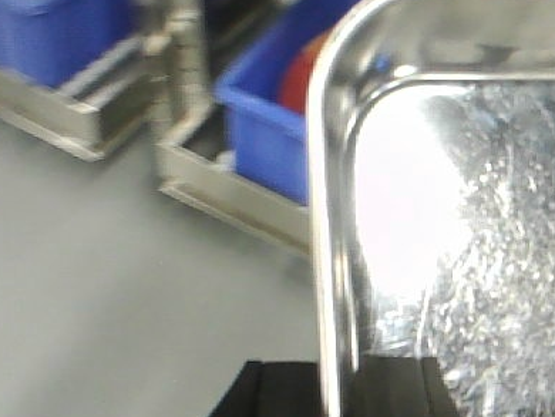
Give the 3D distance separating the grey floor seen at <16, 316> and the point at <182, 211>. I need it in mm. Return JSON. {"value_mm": 345}
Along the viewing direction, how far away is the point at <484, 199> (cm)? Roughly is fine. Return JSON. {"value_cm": 15}
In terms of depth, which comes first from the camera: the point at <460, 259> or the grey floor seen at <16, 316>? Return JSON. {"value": "point at <460, 259>"}
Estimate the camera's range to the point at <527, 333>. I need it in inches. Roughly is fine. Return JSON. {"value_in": 6}
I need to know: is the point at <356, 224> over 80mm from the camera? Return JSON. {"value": true}
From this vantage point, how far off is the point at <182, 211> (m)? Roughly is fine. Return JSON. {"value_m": 1.36}
